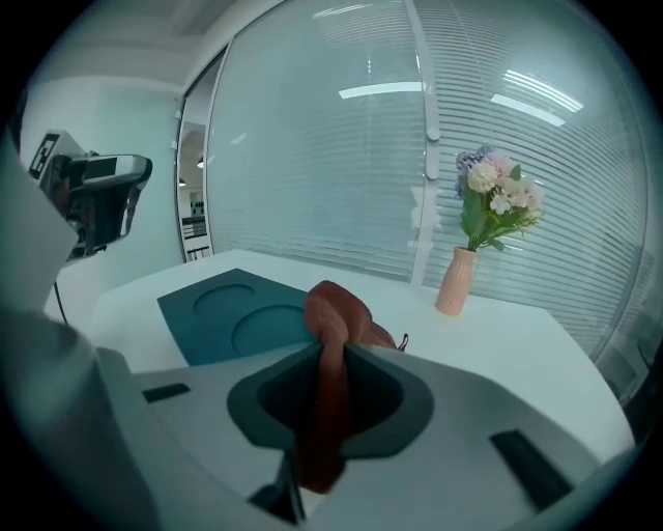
the cloth at (x=335, y=342) vs the vase at (x=456, y=277), which is further away vase
how far is it the cloth at (x=335, y=342) to the vase at (x=456, y=277)
Measure in inches. Leave out the unit. 10.7
What's the distance to the spot at pixel (x=363, y=174) from the camera position, in inches? Leave out the unit. 15.5
